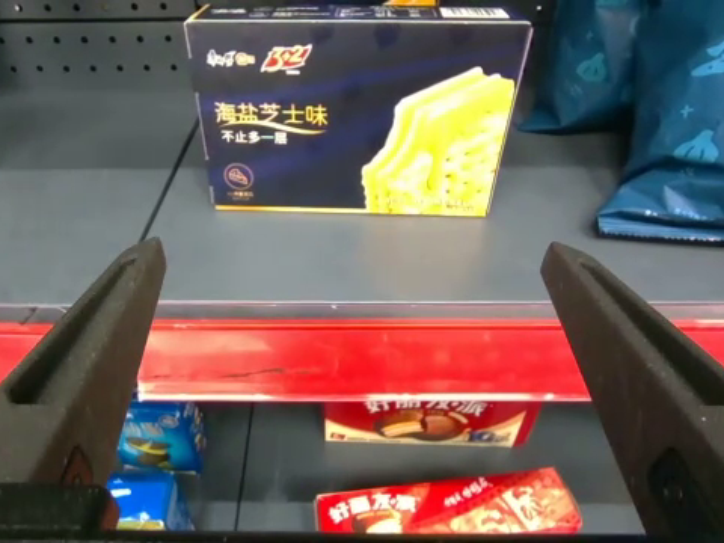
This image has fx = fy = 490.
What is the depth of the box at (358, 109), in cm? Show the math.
Actual span ≈ 18.1 cm
Edges: (198, 106), (510, 112)
Apparent span = sqrt((510 - 198)^2 + (112 - 106)^2) = 312 px
Distance = focal length * actual span / apparent span = 490 * 18.1 / 312 = 28.4 cm
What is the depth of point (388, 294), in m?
0.255
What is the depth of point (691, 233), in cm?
27.9
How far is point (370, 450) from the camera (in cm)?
63.4
